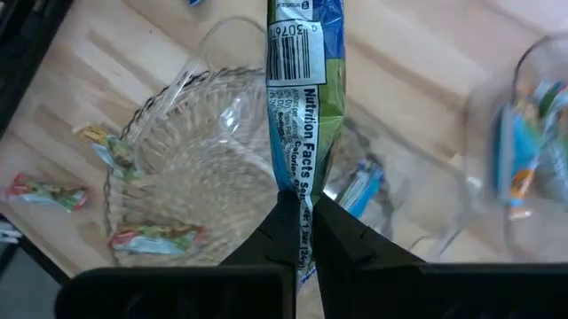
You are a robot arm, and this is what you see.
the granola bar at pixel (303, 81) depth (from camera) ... 4.0 in
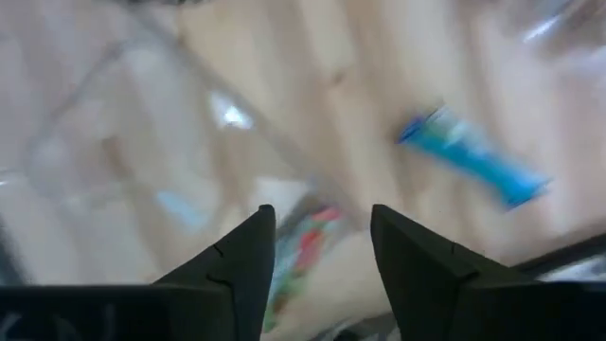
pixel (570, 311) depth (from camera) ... 1.5 in
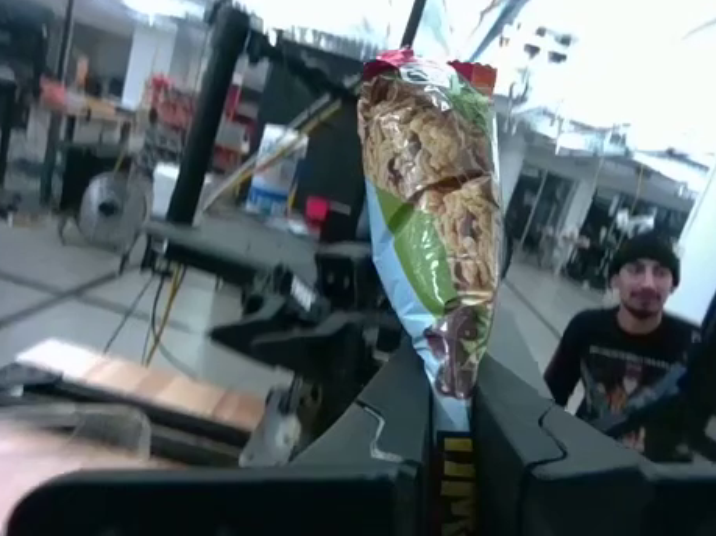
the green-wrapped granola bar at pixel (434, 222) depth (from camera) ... 3.6 in
